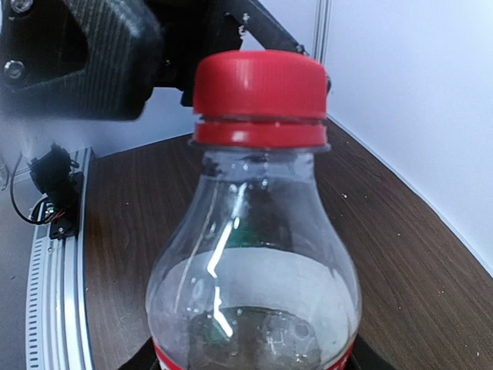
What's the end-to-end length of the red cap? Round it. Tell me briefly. 3 centimeters or so.
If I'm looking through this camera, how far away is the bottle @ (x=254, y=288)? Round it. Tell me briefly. About 6 centimeters.
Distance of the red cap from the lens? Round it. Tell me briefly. 5 centimeters, roughly.
